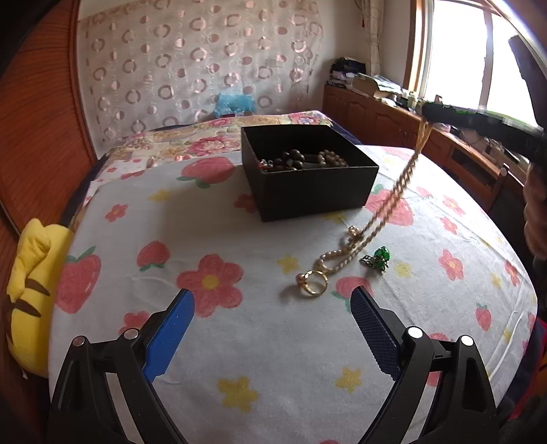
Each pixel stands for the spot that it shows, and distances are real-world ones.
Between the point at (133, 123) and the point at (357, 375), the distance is 224.4 cm.
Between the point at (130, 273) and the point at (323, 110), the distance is 243.8 cm.
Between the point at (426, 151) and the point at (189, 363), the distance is 157.2 cm.
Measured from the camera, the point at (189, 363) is 11.5 cm away.
